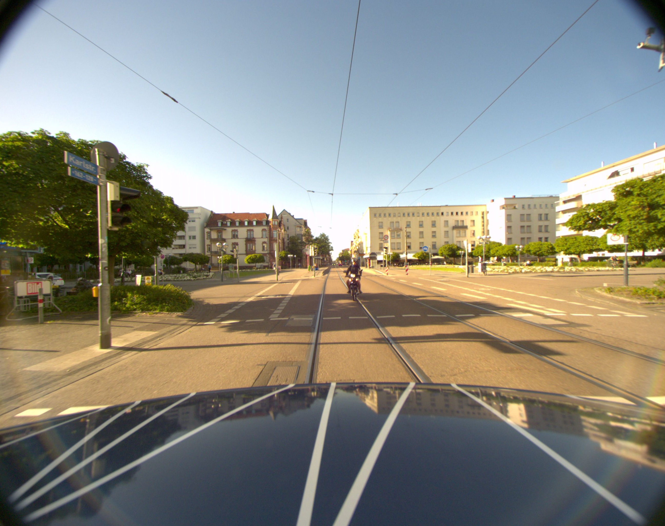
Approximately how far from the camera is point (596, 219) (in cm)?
1025

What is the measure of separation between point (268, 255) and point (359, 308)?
68566mm

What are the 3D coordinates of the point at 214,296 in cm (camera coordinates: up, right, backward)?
(-175, -671, -1313)

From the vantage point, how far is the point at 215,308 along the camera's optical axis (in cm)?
971

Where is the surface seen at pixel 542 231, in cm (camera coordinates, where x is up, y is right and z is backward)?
(939, 5760, -6455)

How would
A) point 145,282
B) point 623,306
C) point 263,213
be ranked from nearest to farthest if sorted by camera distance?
point 623,306 < point 145,282 < point 263,213

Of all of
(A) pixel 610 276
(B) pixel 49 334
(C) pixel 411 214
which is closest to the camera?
(B) pixel 49 334

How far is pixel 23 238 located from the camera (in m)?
7.37

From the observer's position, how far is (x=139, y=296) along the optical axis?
8.44 meters

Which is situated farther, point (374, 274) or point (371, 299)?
point (374, 274)

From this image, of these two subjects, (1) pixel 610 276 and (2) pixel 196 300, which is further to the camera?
(1) pixel 610 276

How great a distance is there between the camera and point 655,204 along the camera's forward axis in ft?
28.8

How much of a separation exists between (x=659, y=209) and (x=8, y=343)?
19.8m

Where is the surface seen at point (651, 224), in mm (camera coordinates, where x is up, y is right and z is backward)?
(1529, 11942, -8777)

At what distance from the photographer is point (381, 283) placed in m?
17.2

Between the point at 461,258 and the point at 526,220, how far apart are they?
18.8 m

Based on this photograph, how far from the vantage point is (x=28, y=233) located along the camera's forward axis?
7.59m

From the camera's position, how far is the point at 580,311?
7.25m

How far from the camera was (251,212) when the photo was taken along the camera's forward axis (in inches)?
3040

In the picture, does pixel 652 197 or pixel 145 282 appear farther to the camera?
pixel 145 282

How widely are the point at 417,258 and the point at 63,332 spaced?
2926 inches

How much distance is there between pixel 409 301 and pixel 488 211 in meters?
78.8

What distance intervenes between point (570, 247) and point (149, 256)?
48690 millimetres
